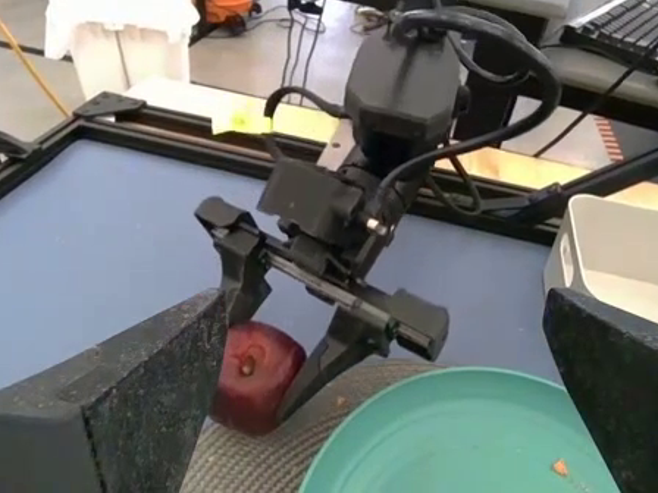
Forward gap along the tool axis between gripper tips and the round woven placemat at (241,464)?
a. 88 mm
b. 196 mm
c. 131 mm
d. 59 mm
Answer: c. 131 mm
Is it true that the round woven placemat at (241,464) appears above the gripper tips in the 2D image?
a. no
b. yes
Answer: a. no
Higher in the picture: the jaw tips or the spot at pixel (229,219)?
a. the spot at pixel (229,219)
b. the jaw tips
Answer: a. the spot at pixel (229,219)
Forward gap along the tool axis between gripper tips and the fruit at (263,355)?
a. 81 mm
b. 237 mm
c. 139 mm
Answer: c. 139 mm
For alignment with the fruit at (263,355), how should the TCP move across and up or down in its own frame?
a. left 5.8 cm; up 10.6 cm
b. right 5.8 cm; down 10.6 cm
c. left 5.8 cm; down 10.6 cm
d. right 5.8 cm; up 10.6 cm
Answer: c. left 5.8 cm; down 10.6 cm
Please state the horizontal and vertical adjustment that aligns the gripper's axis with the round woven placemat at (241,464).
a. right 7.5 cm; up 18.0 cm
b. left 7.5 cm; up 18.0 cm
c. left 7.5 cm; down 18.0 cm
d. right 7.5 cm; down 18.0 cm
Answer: c. left 7.5 cm; down 18.0 cm
